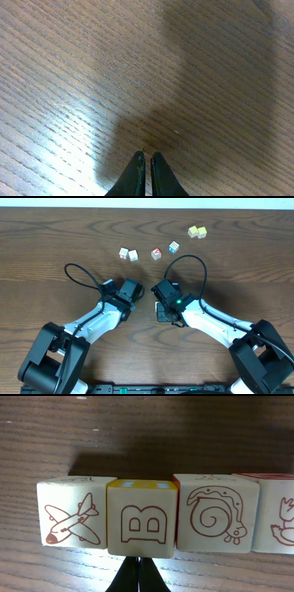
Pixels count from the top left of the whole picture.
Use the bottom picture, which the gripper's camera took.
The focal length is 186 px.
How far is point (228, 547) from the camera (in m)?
0.075
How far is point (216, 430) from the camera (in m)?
0.094
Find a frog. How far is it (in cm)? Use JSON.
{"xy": [293, 516], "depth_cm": 7.0}
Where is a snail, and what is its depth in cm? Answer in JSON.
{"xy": [216, 513], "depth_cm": 7.3}
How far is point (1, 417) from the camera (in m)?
0.103
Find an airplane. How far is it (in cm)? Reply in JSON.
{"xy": [72, 513], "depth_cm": 7.8}
